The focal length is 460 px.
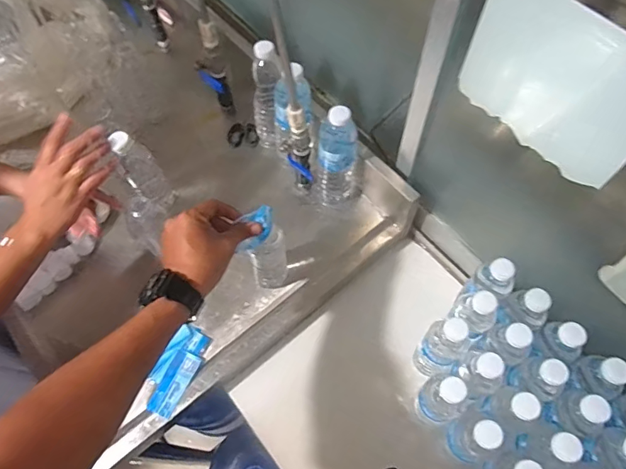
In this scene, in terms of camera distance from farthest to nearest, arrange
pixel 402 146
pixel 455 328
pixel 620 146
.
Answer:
pixel 402 146 > pixel 455 328 > pixel 620 146

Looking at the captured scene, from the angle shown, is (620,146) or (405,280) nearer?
(620,146)

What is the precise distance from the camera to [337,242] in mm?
825

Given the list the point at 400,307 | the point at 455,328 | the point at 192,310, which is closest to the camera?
the point at 192,310

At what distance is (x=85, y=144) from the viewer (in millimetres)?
608

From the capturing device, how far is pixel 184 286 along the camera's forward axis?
53.1cm

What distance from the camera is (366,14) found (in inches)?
31.33

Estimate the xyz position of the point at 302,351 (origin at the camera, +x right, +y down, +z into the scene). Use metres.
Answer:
(-0.016, 0.194, 0.769)

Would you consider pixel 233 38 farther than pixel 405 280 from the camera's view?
Yes

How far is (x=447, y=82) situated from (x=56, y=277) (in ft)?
2.293

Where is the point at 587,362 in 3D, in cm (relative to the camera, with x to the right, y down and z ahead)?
(37.8, 17.6, 63.2)

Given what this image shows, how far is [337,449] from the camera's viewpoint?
0.714 m

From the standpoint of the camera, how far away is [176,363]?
2.364ft

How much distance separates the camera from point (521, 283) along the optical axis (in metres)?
0.721

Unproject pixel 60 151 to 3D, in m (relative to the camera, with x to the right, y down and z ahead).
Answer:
(-0.332, -0.109, 0.608)

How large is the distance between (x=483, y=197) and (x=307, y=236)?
30.6cm

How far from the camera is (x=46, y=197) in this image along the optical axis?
2.033 ft

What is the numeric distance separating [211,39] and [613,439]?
85.1 cm

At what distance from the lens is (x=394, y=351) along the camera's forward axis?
0.761m

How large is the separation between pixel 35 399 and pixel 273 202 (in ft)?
1.700

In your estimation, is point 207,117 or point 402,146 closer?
point 402,146

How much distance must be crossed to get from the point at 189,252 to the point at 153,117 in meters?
0.554

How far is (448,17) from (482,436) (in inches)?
19.11
